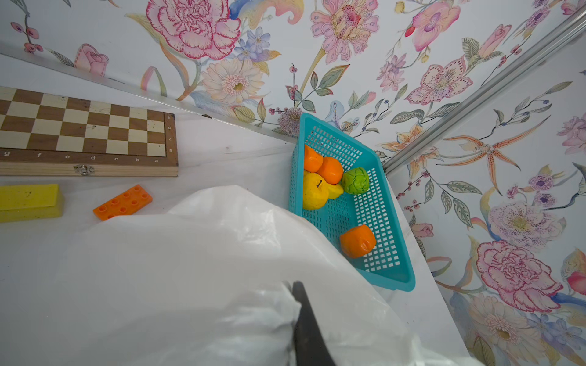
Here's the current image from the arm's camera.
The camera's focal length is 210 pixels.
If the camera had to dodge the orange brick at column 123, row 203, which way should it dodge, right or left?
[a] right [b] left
a

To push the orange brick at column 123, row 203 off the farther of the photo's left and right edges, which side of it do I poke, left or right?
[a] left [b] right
a

